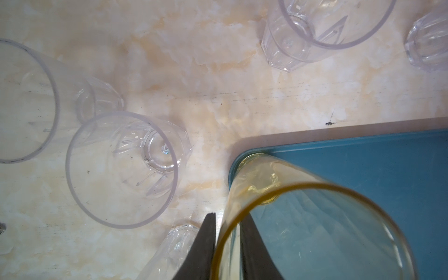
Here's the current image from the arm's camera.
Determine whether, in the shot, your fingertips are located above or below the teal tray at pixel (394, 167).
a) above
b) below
b

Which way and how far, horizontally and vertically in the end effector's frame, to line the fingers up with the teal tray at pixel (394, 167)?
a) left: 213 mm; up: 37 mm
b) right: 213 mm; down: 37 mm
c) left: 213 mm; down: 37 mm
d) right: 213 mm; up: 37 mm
b

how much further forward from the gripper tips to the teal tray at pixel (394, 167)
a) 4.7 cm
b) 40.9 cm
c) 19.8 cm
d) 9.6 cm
d

